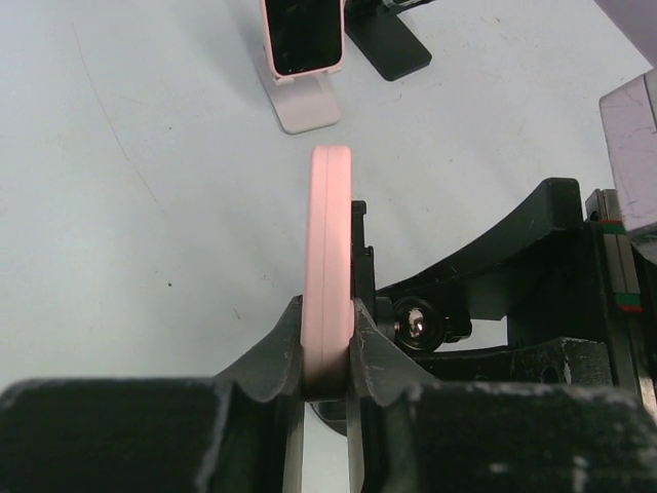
The pink-cased phone at <326, 310> — real length? Use inches.
=> 2.8 inches
For my lab report, what is the width of the pink-cased phone at <326, 310>? Use inches.
=> 0.5 inches
At what distance from the camera does the black stand at <375, 28> appear? Use inches.
=> 19.1 inches
Let me check the distance from the black stand at <375, 28> to the white stand at <304, 102>. Use inches.
=> 5.8 inches
How far back from the lens is the pink-cased phone at <326, 310>? Use inches.
=> 4.2 inches
